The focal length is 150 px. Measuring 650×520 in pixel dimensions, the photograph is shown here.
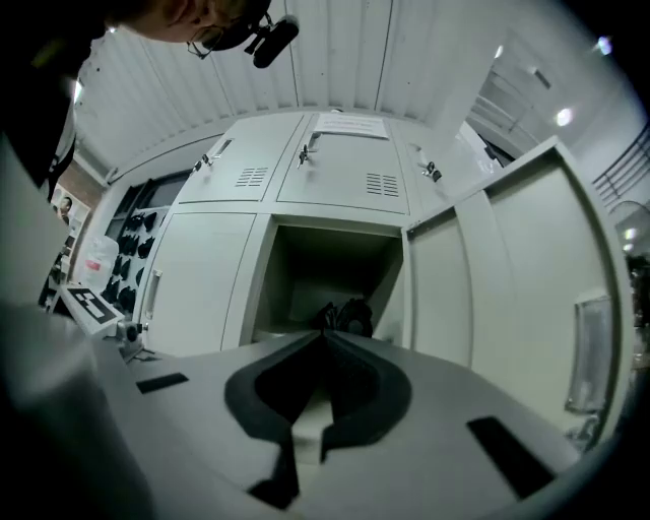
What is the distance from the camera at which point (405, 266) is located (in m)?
0.23

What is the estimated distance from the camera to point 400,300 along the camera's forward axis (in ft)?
0.88

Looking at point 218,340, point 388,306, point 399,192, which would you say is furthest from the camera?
point 388,306

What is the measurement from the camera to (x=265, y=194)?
0.29 meters

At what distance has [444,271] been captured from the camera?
17.5cm

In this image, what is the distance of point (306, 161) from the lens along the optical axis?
0.32m

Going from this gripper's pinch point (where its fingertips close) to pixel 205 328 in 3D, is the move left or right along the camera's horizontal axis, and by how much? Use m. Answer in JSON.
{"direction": "left", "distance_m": 0.190}

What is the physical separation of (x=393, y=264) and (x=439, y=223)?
145 mm

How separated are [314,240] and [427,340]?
28.9cm

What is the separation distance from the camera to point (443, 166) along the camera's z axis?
0.32 metres

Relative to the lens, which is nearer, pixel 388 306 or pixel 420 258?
pixel 420 258

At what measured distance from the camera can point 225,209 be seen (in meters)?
0.28

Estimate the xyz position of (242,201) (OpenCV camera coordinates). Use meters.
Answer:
(-0.172, -0.116, 0.283)

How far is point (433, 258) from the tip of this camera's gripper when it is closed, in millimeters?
192

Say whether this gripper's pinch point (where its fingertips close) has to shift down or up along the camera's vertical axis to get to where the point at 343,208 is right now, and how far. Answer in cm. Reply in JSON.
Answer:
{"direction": "up", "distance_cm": 14.2}

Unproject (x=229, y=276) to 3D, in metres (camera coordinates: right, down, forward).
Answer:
(-0.161, 0.031, 0.229)

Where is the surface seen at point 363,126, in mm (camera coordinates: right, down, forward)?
(114, -403, 378)

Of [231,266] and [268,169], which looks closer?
[231,266]

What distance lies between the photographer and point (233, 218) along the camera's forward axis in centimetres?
26.8

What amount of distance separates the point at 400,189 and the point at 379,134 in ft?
0.74

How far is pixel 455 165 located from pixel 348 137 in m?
0.32

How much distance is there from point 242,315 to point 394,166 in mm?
431

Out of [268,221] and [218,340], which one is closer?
[218,340]

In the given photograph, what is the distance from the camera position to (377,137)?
357 mm

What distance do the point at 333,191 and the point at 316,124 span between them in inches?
12.03

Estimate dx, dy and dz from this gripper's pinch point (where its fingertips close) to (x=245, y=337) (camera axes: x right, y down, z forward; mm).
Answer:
(-117, 70, 98)

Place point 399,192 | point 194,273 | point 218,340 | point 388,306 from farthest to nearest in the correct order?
point 388,306 → point 399,192 → point 194,273 → point 218,340
